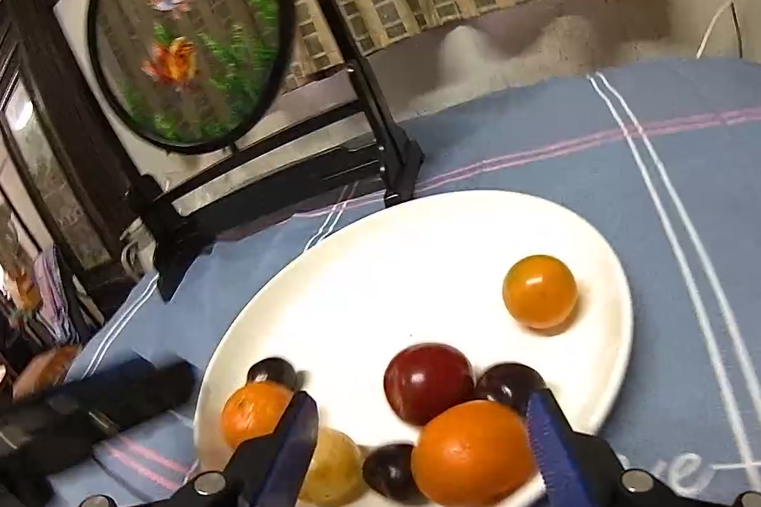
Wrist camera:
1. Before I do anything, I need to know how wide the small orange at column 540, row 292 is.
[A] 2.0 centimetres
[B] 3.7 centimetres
[B] 3.7 centimetres
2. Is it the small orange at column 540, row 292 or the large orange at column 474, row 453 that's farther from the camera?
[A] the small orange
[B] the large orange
[A] the small orange
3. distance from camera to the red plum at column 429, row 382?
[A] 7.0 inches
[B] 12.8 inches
[A] 7.0 inches
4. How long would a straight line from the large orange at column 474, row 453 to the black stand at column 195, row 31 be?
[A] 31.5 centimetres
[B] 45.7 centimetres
[B] 45.7 centimetres
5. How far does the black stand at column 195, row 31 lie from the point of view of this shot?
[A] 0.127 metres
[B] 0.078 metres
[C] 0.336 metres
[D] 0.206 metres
[C] 0.336 metres
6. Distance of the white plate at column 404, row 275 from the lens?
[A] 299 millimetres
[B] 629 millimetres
[A] 299 millimetres
